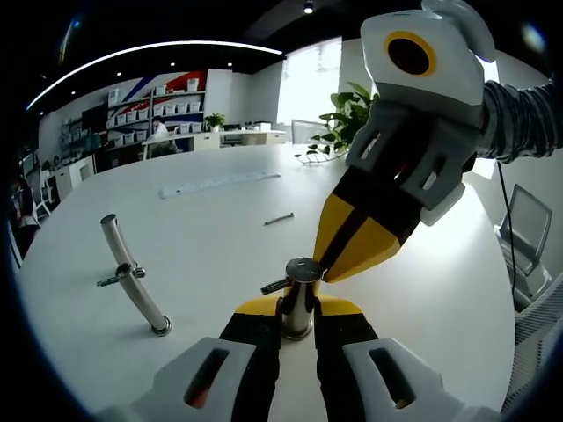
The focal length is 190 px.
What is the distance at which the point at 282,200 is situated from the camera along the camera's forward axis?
33.2 cm

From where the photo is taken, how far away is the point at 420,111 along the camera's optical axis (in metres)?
0.09

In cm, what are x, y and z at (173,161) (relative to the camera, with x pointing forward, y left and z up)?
(61.2, 48.1, 21.8)

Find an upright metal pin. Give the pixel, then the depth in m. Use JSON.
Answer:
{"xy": [299, 294], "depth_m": 0.092}

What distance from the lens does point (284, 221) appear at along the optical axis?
26.5 cm

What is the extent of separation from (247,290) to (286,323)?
0.06m

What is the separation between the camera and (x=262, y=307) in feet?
0.29

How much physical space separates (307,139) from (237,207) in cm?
147.8

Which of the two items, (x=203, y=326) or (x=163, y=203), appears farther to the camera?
(x=163, y=203)

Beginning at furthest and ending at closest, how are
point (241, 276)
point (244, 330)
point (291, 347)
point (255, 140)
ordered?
point (255, 140) > point (241, 276) > point (291, 347) > point (244, 330)

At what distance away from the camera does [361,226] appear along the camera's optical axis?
0.318 feet

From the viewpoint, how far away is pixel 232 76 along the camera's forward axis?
401.3 cm

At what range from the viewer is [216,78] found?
12.462 ft

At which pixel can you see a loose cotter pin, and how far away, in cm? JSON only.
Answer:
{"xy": [280, 219], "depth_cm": 27.1}

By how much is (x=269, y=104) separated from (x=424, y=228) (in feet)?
15.59

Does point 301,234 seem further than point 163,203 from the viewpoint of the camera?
No

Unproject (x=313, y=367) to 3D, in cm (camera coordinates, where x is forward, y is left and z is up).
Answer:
(9.4, -1.3, -10.1)

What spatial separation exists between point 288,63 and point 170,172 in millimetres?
4369

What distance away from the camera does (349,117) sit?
25.01 inches
